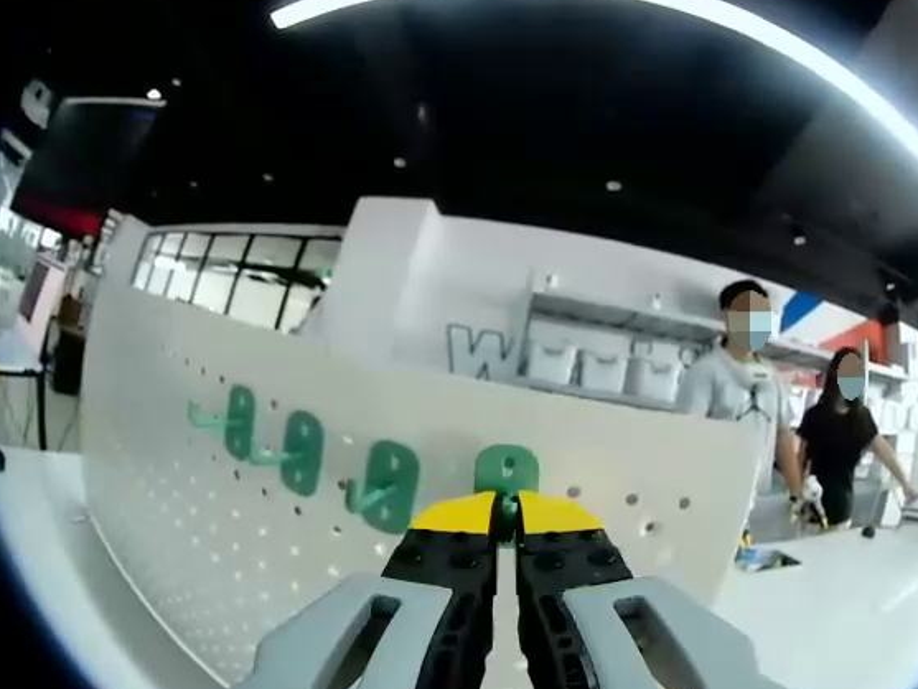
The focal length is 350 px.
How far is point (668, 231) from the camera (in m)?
2.499
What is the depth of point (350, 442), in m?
0.146
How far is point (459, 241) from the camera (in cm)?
288.1
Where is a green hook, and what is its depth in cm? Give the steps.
Position in the image: (506, 475)
Opposite edges: (475, 473), (538, 473)
Size in pixels = 538 - 475 = 63 px
Physical size ≈ 2.4 cm
Distance from the camera = focal length * physical size / size in pixels = 350 * 2.4 / 63 = 13.3 cm
